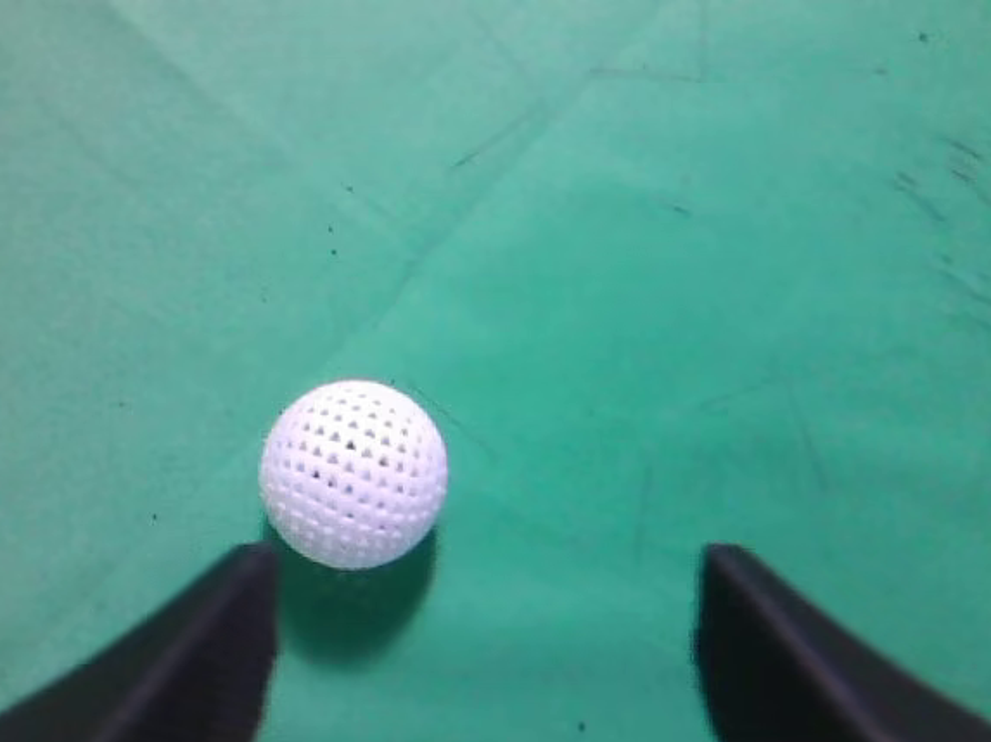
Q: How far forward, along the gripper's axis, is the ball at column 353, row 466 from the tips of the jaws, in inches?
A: Something like 2.0 inches.
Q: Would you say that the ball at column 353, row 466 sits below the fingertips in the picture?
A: No.
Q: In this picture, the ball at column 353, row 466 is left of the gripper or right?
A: Left, no doubt.
